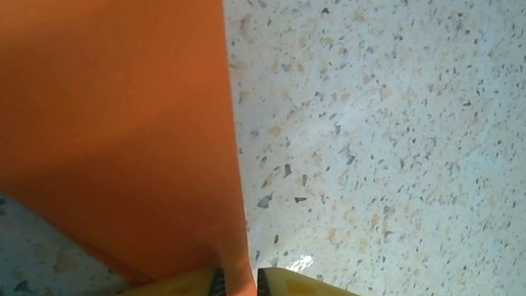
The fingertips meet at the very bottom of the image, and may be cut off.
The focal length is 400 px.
<question>Which side of the fingers is the orange paper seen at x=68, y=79 on, and how far over (cm)? Use a full sentence.</question>
<answer>To line the gripper up with the orange paper, it needs to move 2.9 centimeters to the left.</answer>
